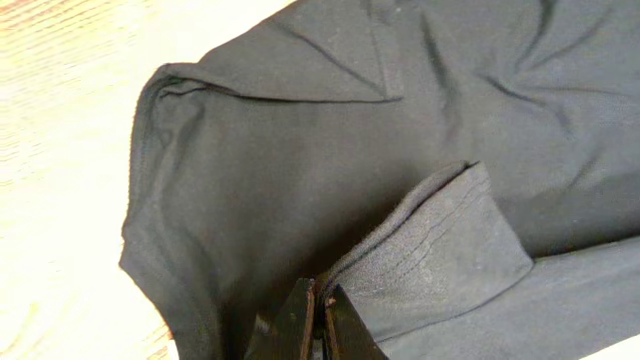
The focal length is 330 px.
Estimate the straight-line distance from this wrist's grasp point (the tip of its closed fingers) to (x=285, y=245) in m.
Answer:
0.16

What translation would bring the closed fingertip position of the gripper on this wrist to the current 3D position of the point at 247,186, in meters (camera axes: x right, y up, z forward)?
(-0.057, 0.029, 0.161)

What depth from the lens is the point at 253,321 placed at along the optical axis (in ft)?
0.81

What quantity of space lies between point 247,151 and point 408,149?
0.435ft

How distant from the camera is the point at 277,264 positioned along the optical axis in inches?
9.92

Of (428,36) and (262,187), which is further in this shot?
(428,36)

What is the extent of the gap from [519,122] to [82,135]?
0.36 metres

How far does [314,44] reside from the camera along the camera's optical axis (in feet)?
0.89

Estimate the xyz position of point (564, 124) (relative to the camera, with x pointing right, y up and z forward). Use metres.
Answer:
(0.218, 0.051, 0.289)

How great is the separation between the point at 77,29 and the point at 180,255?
19.7 cm

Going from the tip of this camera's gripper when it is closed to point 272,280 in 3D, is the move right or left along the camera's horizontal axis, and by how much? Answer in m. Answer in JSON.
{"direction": "left", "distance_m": 0.037}

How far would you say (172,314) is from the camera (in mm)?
241

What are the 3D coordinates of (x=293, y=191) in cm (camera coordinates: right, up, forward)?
(-2.2, -0.8, 25.9)

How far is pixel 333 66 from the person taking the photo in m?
0.27

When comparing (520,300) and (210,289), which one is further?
(520,300)

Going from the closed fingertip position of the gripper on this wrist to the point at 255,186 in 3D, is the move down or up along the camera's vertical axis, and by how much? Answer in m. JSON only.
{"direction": "up", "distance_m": 0.029}

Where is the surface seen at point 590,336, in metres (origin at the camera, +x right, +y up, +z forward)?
(0.228, -0.132, 0.273)

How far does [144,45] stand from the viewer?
0.850 ft

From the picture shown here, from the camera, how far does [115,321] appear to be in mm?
237

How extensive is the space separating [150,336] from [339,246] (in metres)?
0.16

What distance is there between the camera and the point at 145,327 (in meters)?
0.24

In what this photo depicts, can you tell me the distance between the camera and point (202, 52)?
263mm

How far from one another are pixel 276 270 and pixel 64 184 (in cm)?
17.3

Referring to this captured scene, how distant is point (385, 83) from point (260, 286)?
0.19 meters

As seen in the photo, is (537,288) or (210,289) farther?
(537,288)
